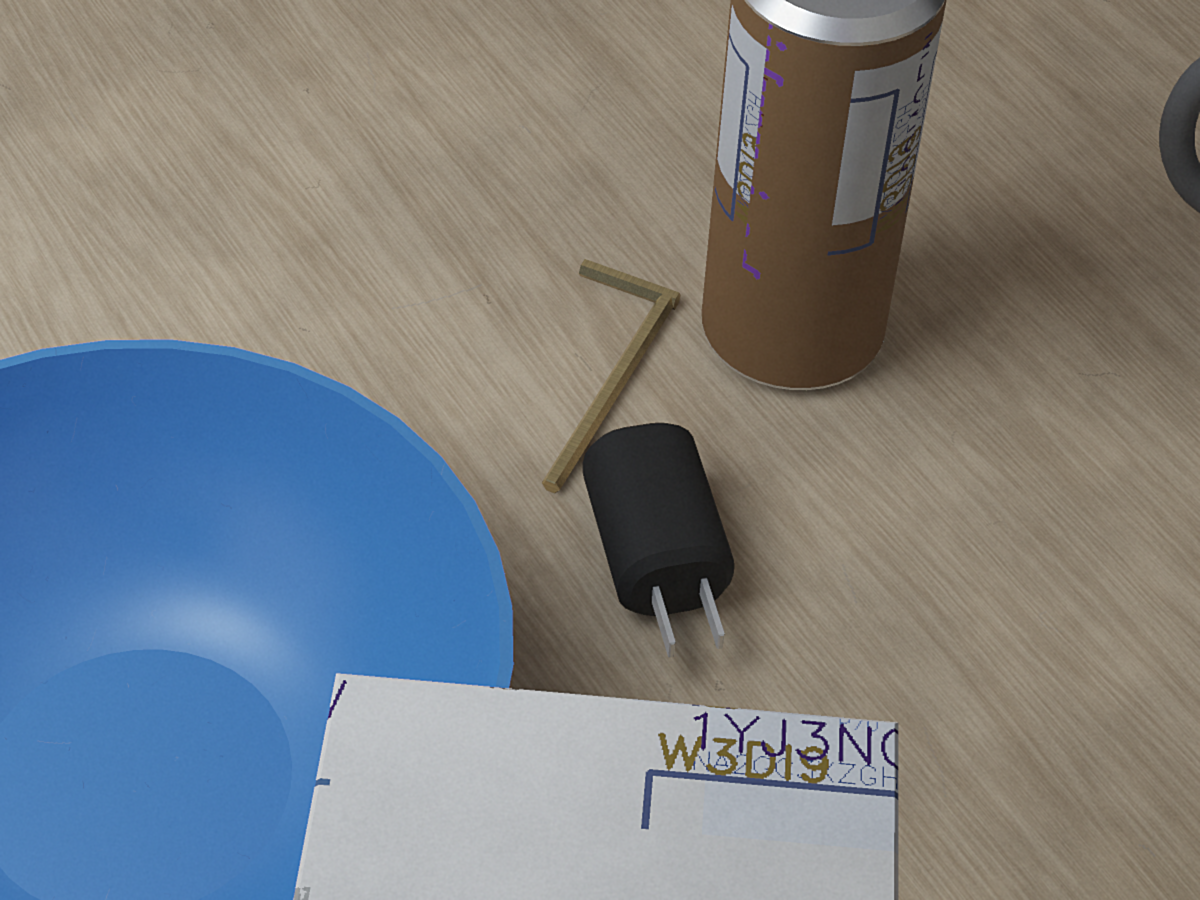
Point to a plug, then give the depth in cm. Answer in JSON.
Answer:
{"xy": [659, 524], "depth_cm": 58.8}

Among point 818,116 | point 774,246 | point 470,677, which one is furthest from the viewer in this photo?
point 774,246

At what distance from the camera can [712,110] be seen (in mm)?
729

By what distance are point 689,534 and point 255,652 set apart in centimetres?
11.4

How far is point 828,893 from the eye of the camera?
1.214ft

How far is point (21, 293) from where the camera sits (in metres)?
0.670

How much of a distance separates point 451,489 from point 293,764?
3.16 inches

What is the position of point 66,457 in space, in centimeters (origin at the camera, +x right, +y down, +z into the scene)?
(-13.5, 0.2, 58.5)

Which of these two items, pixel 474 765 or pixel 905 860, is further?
pixel 905 860

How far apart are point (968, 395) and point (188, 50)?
0.275m

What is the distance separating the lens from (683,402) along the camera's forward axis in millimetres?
651

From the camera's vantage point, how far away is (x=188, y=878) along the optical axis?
545mm

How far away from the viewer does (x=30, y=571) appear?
0.586 meters

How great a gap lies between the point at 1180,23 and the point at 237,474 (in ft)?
1.198

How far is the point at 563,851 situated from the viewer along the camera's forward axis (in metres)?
0.374

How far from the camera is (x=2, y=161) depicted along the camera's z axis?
705 millimetres

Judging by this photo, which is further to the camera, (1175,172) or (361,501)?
(1175,172)

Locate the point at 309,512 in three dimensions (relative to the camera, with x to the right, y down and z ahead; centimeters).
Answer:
(-7.3, 1.6, 58.4)
